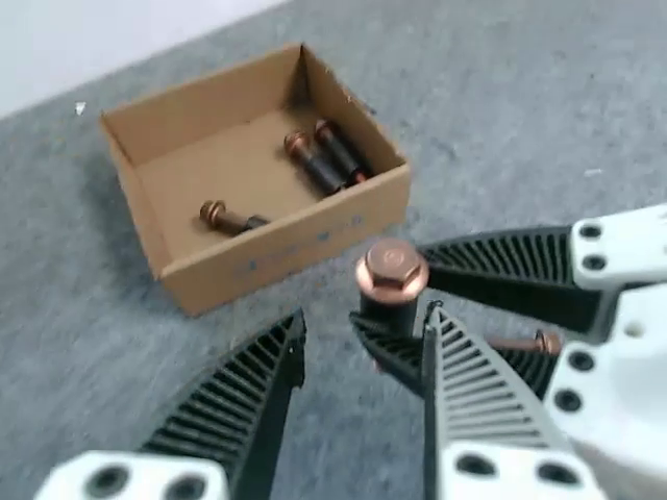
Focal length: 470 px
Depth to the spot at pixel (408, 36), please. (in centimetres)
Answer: The spot at pixel (408, 36) sits about 41.9 centimetres away.
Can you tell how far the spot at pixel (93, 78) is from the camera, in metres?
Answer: About 0.423 metres from the camera.
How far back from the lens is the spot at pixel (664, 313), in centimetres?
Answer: Looks like 9.8 centimetres.
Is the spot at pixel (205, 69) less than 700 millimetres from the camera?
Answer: Yes.
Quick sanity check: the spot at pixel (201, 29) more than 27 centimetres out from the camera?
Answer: Yes.
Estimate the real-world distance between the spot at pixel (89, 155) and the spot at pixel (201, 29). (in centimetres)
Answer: The distance is about 16.9 centimetres.
